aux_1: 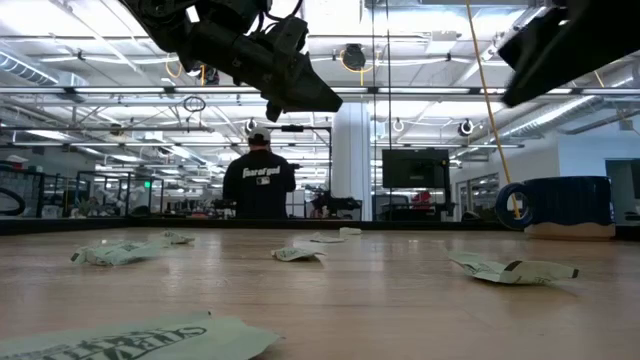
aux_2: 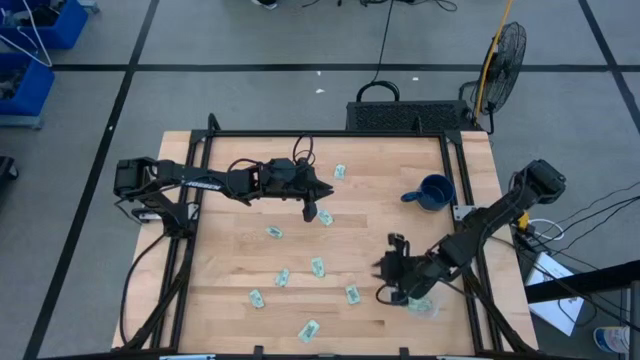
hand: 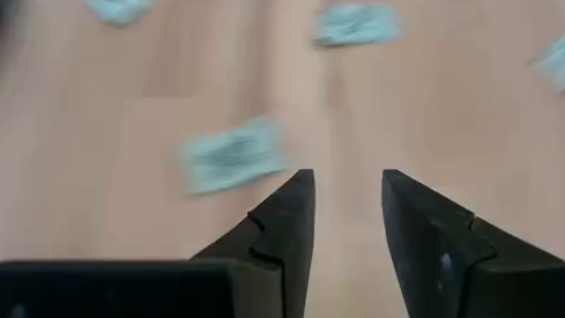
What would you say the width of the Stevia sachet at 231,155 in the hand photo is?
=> Approximately 1.4 inches
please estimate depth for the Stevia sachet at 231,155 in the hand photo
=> Approximately 8.9 inches
